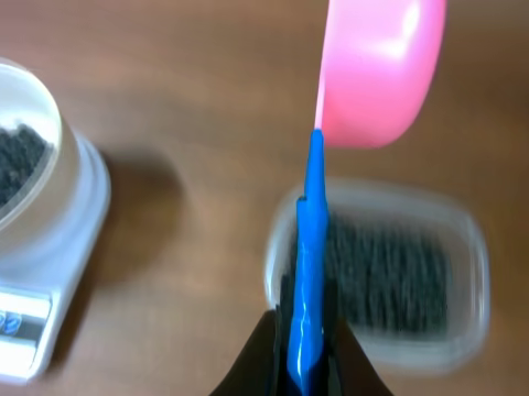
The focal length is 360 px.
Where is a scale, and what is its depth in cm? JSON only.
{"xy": [13, 300], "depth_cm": 29.7}
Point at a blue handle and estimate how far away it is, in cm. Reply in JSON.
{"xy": [304, 351], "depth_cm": 7.2}
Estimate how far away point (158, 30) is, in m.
0.45
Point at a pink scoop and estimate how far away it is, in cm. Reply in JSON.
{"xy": [382, 32], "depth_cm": 11.6}
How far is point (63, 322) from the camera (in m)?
0.31
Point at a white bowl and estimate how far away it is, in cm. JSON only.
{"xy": [3, 98], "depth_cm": 30.9}
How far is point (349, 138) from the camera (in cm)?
13.0
